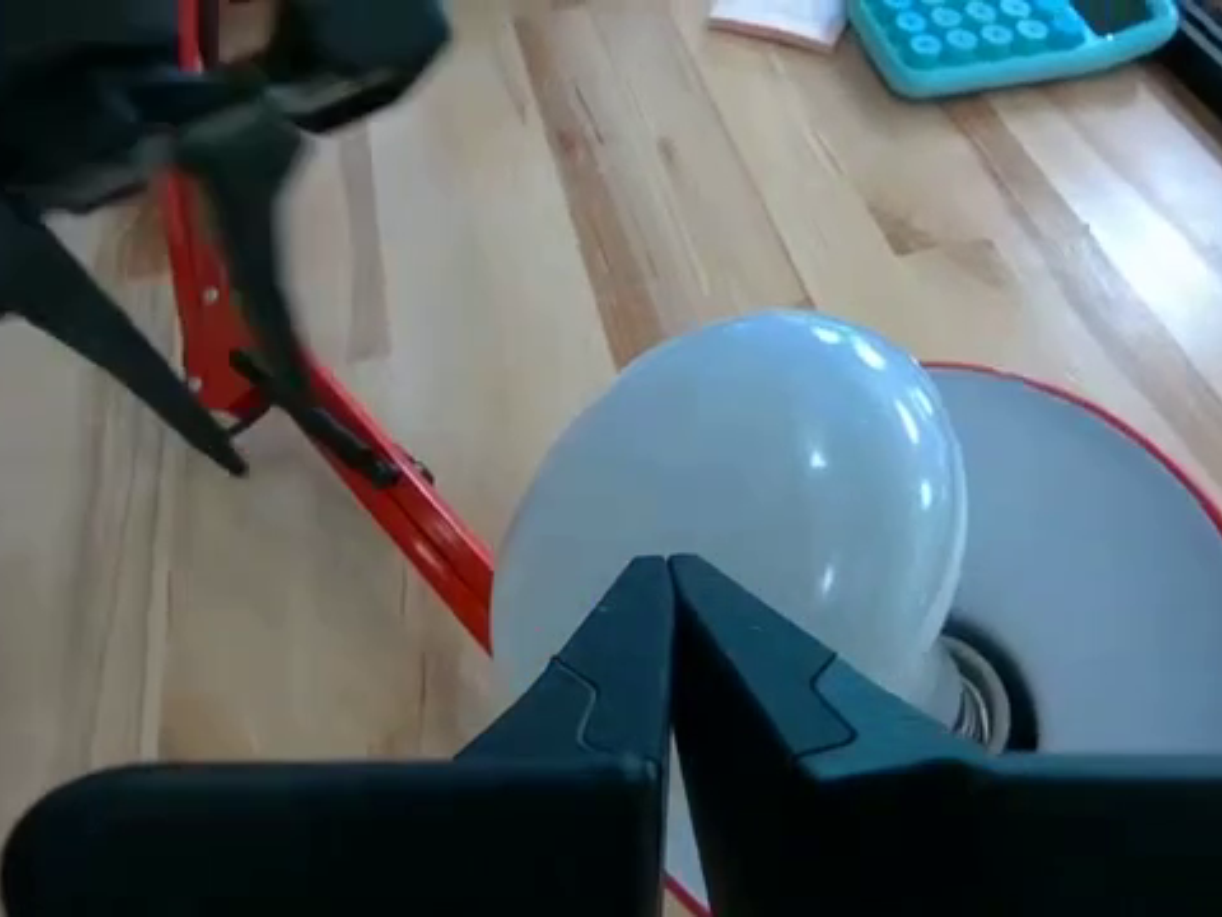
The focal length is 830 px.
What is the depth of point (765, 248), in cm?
38.2
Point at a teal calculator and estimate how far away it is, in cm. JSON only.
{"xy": [948, 47], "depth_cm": 41.8}
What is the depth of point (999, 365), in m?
0.341
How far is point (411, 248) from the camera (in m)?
0.394
